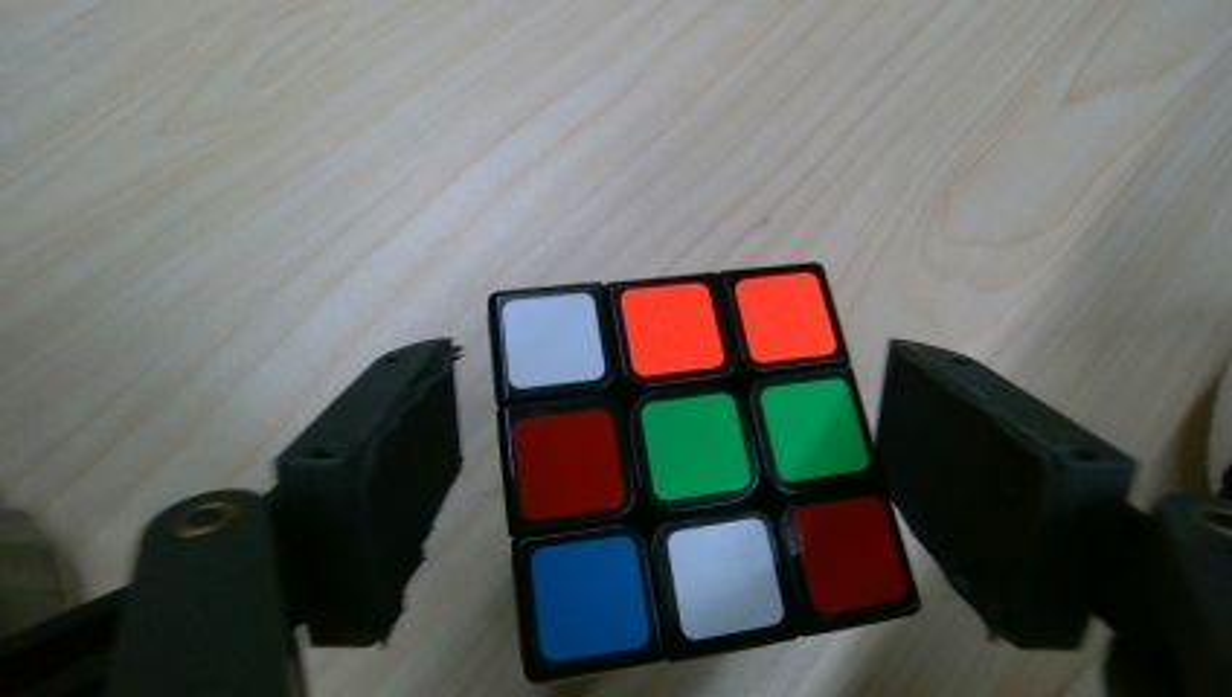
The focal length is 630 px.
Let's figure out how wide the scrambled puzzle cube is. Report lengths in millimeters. 55
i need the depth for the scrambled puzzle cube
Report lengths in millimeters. 93
